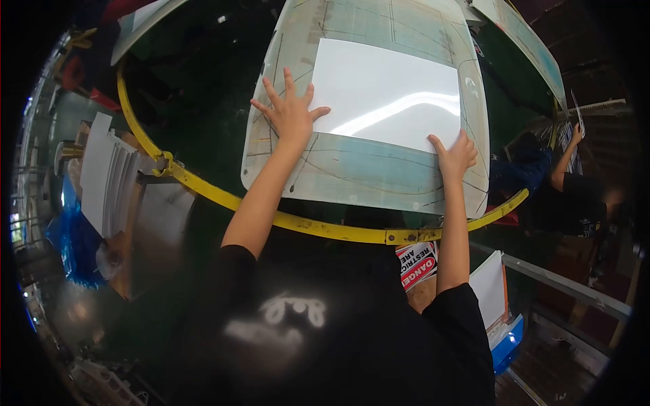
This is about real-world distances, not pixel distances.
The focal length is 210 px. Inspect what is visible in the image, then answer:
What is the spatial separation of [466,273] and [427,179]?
225 millimetres

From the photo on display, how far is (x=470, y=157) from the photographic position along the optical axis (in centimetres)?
36.5

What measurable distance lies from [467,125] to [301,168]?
0.42 metres

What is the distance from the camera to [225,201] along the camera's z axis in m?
0.53

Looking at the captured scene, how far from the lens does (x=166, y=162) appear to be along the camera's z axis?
0.49 meters

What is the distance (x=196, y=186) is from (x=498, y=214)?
1.05m

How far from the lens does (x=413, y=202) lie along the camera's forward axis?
17.28 inches

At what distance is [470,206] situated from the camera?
1.450 feet

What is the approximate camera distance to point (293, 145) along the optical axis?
1.092 ft

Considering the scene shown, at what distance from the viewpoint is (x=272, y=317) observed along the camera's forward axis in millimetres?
197

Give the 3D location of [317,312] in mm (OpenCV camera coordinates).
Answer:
(-14, 126, 227)

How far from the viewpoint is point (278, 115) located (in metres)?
0.34

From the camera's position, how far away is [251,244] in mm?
309

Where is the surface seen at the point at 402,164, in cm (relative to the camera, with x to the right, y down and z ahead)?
(15.4, -9.0, 41.4)

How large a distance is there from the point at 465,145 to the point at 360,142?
0.23 m

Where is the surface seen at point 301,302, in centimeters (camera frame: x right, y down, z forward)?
(-3.4, 11.7, 23.3)
